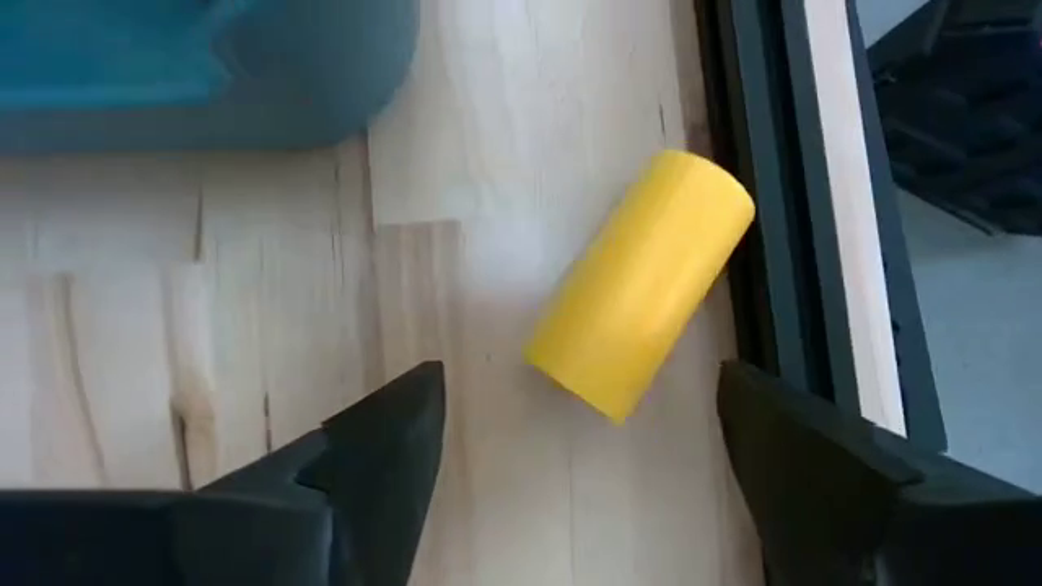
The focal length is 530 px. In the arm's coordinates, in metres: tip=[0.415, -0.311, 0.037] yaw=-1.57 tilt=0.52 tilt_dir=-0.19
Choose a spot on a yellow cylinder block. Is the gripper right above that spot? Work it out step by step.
Yellow cylinder block: at (640, 284)
Spot straight below the gripper: (579, 388)
Error right in the image ≈ 0.012 m
Error up in the image ≈ 0.022 m
Image right, in the arm's axes = (cos(yaw), sin(yaw)) = (cos(-1.57), sin(-1.57)) = (0.001, -1.000)
Image up, in the arm's axes = (-sin(yaw), cos(yaw)) = (1.000, 0.001)
Move = error right × image right + error up × image up = 0.012 × (0.001, -1.000) + 0.022 × (1.000, 0.001) = (0.022, -0.012) m
New position = tip + move = (0.415, -0.311) + (0.022, -0.012) = (0.437, -0.323) m
Distance to move = √(0.022² + (-0.012)²) = 0.025 m
Lined up (within 0.02 m)? 0.025 ≥ 0.02, so no
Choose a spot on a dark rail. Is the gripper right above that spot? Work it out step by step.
Dark rail: at (779, 212)
Spot straight below the gripper: (579, 388)
Error right in the image ≈ 0.049 m
Error up in the image ≈ 0.042 m
Image right, in the arm's axes = (cos(yaw), sin(yaw)) = (cos(-1.57), sin(-1.57)) = (0.001, -1.000)
Image up, in the arm's axes = (-sin(yaw), cos(yaw)) = (1.000, 0.001)
Move = error right × image right + error up × image up = 0.049 × (0.001, -1.000) + 0.042 × (1.000, 0.001) = (0.042, -0.049) m
New position = tip + move = (0.415, -0.311) + (0.042, -0.049) = (0.457, -0.360) m
Distance to move = √(0.042² + (-0.049)²) = 0.065 m
Lined up (within 0.02 m)? 0.065 ≥ 0.02, so no
